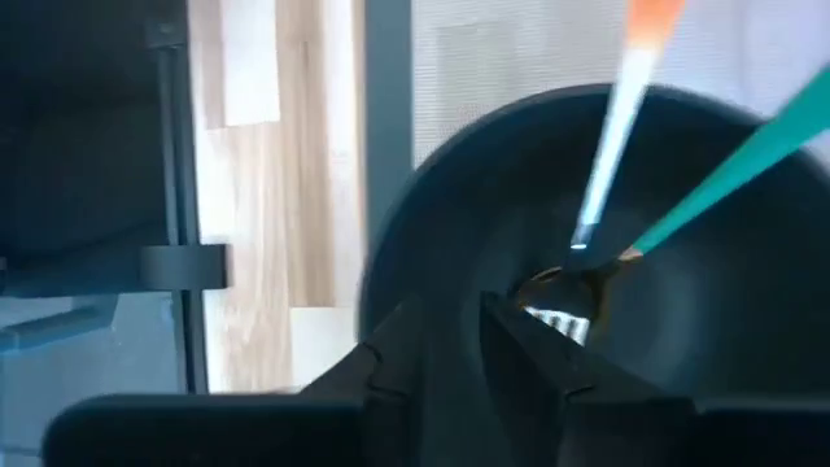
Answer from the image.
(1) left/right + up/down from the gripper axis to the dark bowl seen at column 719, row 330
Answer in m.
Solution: Right 0.104 metres, down 0.033 metres
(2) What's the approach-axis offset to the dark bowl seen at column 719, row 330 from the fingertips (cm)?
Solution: 3.9 centimetres
